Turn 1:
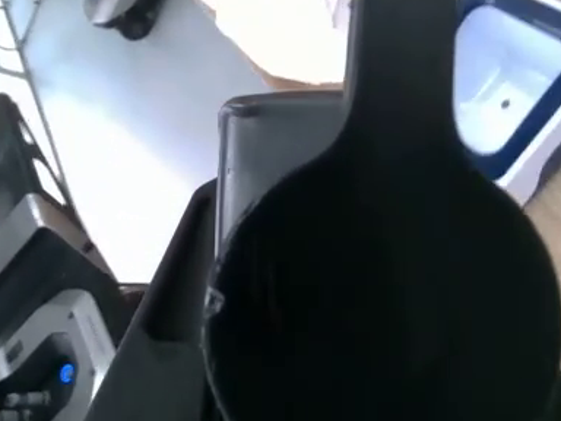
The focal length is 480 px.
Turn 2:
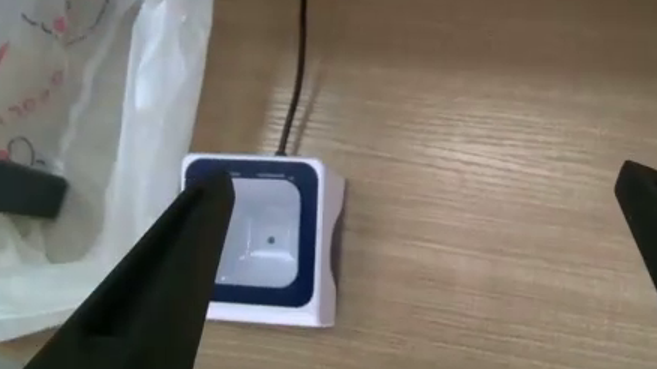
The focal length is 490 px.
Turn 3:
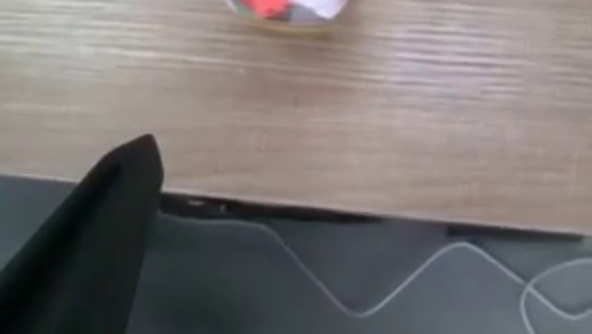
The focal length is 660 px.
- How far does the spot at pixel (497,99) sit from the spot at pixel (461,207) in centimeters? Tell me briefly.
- Somewhere around 5.4 cm.
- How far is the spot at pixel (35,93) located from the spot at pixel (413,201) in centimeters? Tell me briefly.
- About 18.3 cm apart.
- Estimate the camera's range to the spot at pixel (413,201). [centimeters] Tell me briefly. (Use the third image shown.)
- Somewhere near 29.9 cm.
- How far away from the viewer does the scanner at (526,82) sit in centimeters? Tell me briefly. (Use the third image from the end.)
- Roughly 28.4 cm.
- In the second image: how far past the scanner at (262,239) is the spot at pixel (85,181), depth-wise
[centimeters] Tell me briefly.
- Roughly 9.3 cm farther from the camera.
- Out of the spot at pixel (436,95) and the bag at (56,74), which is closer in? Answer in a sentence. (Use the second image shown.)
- The closer one is the spot at pixel (436,95).
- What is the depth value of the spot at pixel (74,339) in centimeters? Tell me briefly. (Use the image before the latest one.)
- Depth: 8.1 cm.
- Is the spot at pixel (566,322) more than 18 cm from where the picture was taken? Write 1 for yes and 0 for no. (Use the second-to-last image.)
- 1
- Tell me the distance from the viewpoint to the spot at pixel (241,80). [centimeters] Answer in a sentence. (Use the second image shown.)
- It's roughly 37.1 cm from the lens.
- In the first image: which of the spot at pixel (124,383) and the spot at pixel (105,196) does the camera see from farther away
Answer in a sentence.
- The spot at pixel (105,196) is the farther one.
